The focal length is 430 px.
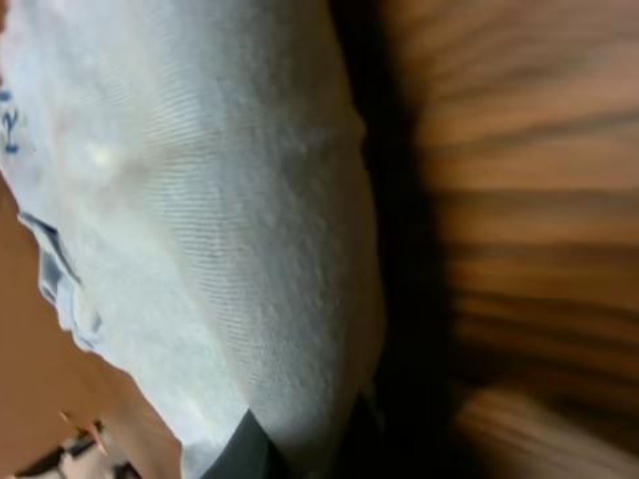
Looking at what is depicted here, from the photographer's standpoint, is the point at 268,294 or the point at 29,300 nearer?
the point at 268,294

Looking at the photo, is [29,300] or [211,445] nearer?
[211,445]

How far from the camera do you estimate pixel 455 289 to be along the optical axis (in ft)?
0.266

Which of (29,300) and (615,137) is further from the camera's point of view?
(29,300)

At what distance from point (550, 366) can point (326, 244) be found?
43 mm

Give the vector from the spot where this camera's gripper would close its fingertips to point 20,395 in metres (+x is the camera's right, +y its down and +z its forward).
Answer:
(-0.620, 0.292, 0.781)

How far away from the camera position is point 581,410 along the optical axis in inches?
2.83

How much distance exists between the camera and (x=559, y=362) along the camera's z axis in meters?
0.071

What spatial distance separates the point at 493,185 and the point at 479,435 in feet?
0.182

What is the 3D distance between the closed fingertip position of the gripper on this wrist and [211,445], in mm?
82

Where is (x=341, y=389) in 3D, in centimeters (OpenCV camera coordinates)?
(0.4, 2.6, 7.5)

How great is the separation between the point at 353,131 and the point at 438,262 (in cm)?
2.9

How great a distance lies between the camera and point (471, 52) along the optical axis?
62 mm

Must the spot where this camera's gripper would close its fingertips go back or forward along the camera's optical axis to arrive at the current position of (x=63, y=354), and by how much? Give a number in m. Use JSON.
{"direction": "forward", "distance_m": 0.824}

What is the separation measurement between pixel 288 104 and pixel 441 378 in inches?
2.55

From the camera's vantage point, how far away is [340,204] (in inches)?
2.91

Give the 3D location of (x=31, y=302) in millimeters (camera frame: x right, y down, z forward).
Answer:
(-603, 132, 882)

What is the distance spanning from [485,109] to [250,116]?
0.120 feet

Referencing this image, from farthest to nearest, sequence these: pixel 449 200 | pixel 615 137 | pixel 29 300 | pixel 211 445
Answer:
1. pixel 29 300
2. pixel 211 445
3. pixel 449 200
4. pixel 615 137

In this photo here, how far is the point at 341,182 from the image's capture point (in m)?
0.074

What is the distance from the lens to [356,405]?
0.074 m

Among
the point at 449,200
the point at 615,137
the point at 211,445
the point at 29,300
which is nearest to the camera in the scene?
the point at 615,137

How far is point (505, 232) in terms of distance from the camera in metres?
0.069

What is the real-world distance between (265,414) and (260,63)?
5.7 cm

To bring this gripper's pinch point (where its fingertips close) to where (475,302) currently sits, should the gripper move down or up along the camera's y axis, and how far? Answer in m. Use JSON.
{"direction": "up", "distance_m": 0.023}

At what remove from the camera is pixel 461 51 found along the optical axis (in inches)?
2.48

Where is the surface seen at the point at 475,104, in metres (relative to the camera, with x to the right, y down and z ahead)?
(0.023, -0.020, 0.065)
